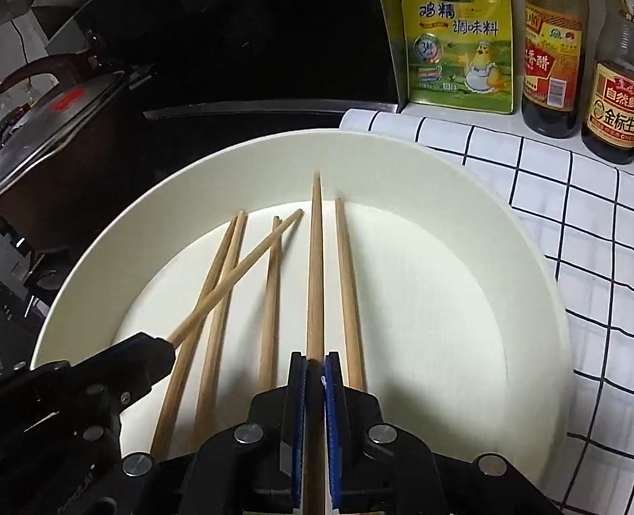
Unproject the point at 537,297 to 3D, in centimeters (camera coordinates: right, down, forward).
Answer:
(9.2, 1.5, 12.6)

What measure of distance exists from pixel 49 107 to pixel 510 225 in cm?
36.0

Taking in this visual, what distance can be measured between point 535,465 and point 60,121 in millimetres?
355

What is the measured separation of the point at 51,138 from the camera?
20.3 centimetres

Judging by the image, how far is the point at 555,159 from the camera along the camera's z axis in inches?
9.44

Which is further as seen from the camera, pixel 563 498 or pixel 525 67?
pixel 525 67

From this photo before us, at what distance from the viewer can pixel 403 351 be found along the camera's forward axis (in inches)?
6.98

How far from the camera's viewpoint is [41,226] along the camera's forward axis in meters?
0.246

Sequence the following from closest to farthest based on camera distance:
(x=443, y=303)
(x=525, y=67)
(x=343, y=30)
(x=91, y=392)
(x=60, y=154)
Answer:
(x=91, y=392) < (x=443, y=303) < (x=60, y=154) < (x=525, y=67) < (x=343, y=30)

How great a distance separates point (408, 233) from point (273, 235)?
0.091 m

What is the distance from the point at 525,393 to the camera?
4.85 inches

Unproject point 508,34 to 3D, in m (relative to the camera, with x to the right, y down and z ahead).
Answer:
(0.201, -0.240, 0.276)

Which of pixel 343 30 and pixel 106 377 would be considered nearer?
pixel 106 377

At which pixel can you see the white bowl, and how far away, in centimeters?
(528,260), 13.2 centimeters

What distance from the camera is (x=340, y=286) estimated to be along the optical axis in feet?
0.693

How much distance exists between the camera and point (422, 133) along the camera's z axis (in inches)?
11.71

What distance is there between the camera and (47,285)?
275 mm

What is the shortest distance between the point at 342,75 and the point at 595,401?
0.397m
